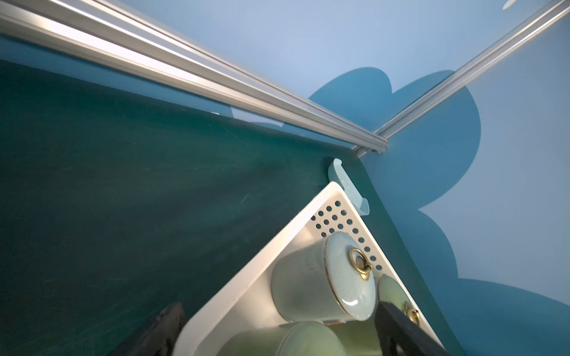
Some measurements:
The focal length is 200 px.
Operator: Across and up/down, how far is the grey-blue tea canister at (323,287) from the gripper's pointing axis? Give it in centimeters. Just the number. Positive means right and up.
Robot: 3.7, -6.0
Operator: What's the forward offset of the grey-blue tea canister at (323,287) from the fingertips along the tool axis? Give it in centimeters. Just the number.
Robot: 5.8
